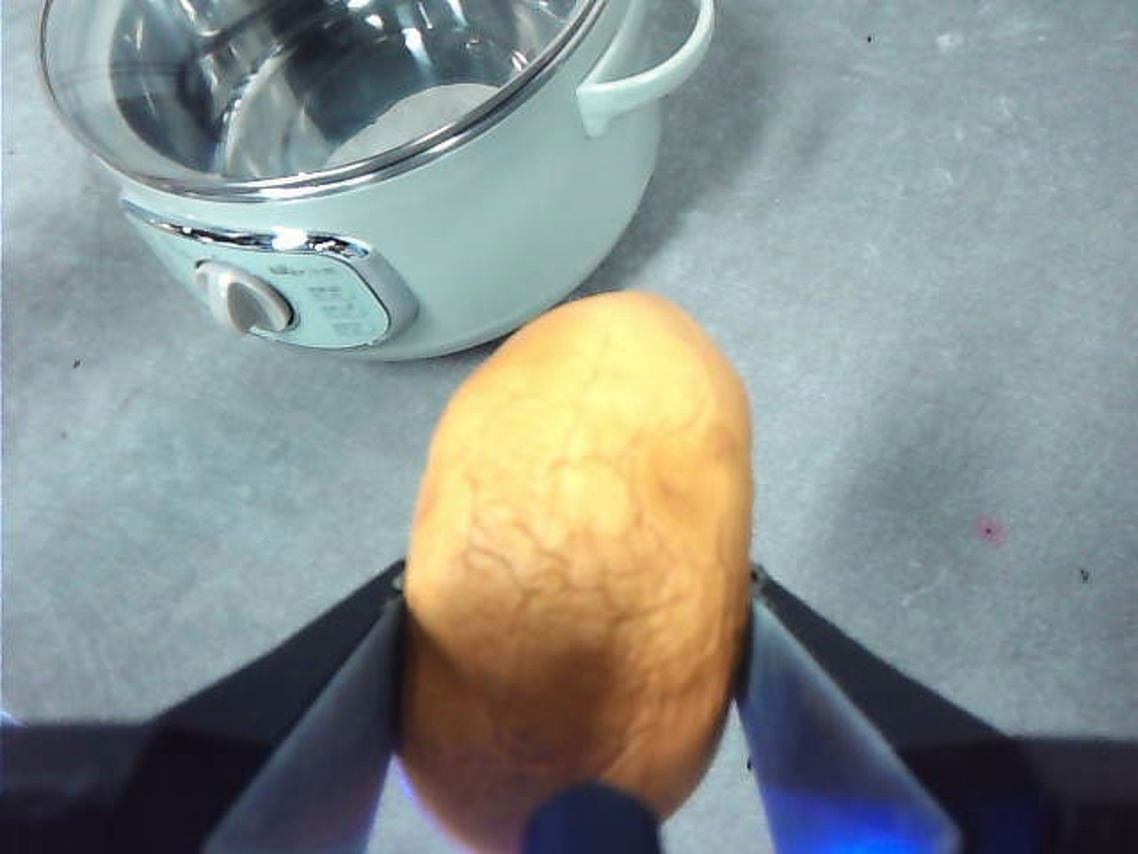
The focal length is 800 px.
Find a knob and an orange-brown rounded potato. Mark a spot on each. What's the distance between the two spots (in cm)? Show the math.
Knob: at (242, 301), depth: about 32.5 cm
Orange-brown rounded potato: at (578, 568), depth: about 9.4 cm
Difference across the image: about 15.2 cm
Depth difference = 32.5 - 9.4 = 23.1 cm
Total distance = sqrt(difference across the image^2 + depth difference^2) = sqrt(15.2^2 + 23.1^2) = 27.7 cm
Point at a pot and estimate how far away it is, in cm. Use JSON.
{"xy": [384, 178], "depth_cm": 27.6}
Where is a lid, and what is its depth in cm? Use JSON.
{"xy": [203, 96], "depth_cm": 38.3}
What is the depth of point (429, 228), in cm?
30.0
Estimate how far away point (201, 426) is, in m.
0.398
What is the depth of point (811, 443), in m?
0.348
